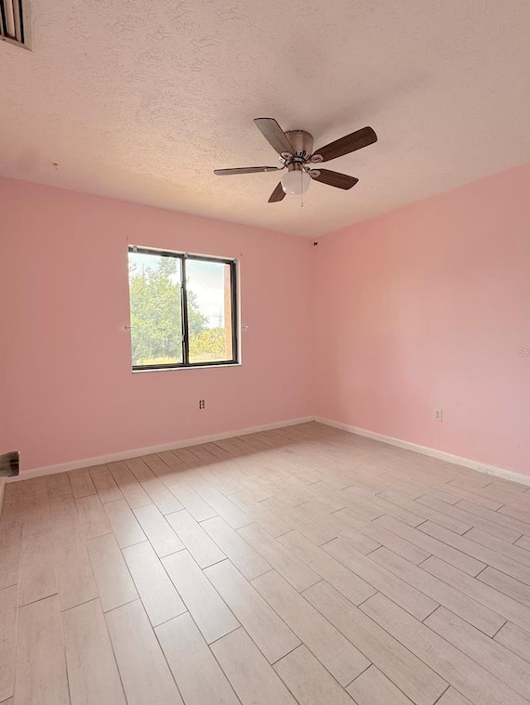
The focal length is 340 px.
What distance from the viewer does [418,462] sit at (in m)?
3.33

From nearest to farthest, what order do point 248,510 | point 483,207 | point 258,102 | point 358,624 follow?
1. point 358,624
2. point 258,102
3. point 248,510
4. point 483,207

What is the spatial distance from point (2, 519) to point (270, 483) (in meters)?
1.94

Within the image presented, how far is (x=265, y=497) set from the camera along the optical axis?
2644 millimetres

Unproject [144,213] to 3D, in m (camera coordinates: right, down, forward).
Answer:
(-1.26, -1.45, 3.51)

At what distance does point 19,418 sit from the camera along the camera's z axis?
9.74 ft

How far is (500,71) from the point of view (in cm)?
168

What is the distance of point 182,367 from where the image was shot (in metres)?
3.85

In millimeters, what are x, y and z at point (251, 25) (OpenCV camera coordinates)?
(-57, -1404, 1438)

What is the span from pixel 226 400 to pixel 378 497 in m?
2.11

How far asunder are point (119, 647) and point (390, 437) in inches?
127

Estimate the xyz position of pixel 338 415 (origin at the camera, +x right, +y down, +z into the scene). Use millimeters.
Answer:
(1010, 864, 4572)

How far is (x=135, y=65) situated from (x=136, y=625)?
265cm

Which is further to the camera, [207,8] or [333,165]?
[333,165]

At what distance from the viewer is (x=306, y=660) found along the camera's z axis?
1.33 m

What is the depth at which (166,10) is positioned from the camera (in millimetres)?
1378

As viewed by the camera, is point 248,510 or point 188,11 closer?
point 188,11

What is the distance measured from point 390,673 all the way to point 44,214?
3.90 meters

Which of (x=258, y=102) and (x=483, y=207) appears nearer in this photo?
(x=258, y=102)

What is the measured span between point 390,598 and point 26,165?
3804 mm

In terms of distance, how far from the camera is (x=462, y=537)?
2.10 meters

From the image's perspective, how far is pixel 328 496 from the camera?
264 centimetres

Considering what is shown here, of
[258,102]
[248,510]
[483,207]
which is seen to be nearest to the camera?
[258,102]
